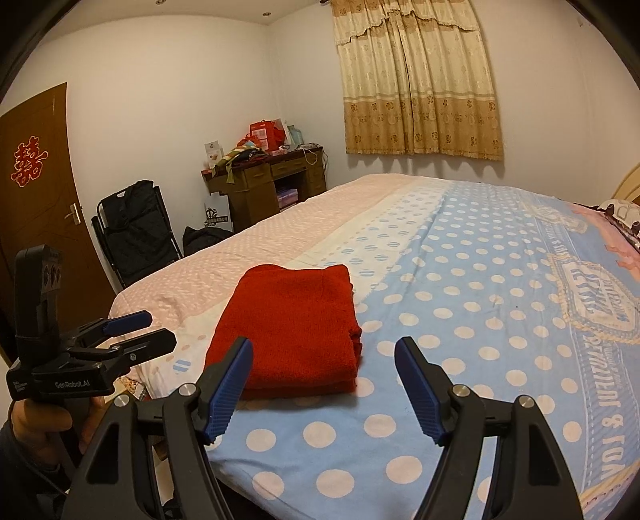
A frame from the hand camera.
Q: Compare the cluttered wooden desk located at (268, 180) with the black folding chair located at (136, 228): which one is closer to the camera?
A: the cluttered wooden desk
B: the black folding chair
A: B
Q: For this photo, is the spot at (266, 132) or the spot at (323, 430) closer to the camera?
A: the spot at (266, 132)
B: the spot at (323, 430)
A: B
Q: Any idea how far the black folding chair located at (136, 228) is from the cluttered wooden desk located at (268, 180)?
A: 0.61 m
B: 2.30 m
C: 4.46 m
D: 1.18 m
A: D
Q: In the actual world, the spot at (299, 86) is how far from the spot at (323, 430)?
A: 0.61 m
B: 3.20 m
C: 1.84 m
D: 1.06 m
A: B
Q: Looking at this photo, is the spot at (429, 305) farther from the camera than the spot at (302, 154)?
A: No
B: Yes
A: A
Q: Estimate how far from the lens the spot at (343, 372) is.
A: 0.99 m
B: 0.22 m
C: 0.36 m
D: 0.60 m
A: B
